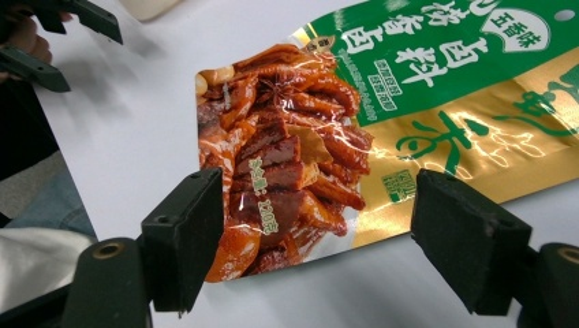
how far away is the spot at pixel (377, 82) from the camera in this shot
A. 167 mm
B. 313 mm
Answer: A
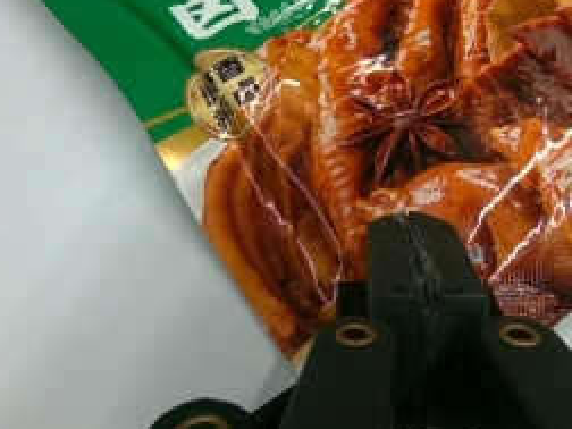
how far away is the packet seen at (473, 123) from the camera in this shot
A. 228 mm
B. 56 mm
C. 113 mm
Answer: C
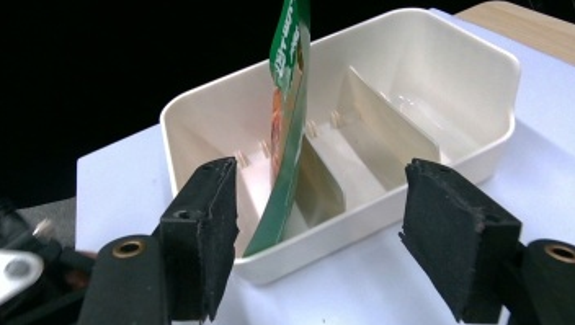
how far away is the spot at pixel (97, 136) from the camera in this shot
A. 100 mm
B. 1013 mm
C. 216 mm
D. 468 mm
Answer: B
